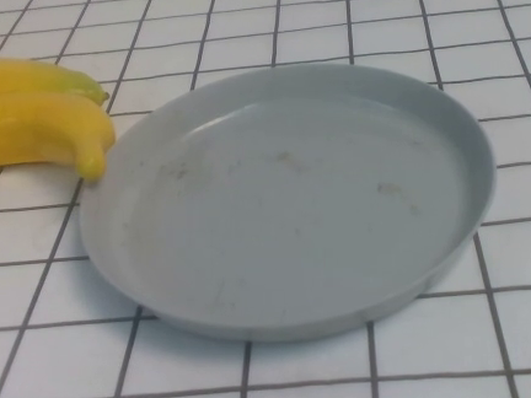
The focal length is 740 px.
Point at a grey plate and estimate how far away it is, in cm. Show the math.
Pixel: (288, 197)
Opposite edges: (80, 222), (494, 185)
Span in the image = √((494 - 80)² + (222 - 185)²) = 416 px
Real span ≈ 18.5 cm
Depth = focal length · real span / span in the image = 740 · 18.5 / 416 = 32.9 cm
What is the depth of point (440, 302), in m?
0.301
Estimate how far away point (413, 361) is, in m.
0.281
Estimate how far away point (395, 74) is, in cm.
40.0
